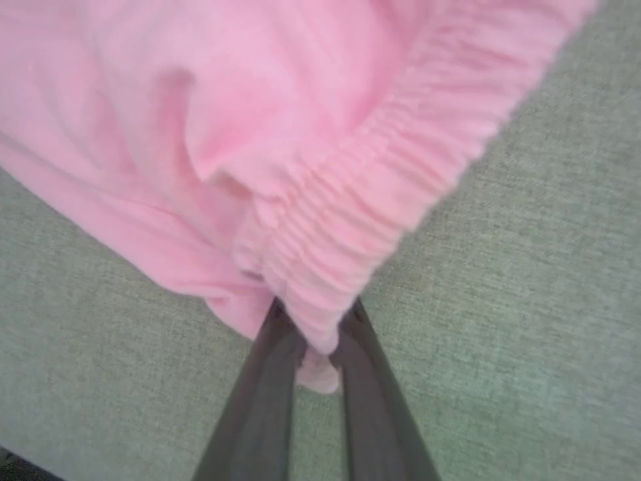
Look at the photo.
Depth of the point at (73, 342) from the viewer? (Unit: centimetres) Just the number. 11.8
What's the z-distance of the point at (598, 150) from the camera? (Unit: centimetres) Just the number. 9.6
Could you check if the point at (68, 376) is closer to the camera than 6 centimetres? Nope
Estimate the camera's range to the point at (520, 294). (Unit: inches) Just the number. 3.8
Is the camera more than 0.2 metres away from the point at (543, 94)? Nope
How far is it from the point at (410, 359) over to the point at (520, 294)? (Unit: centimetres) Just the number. 3.6
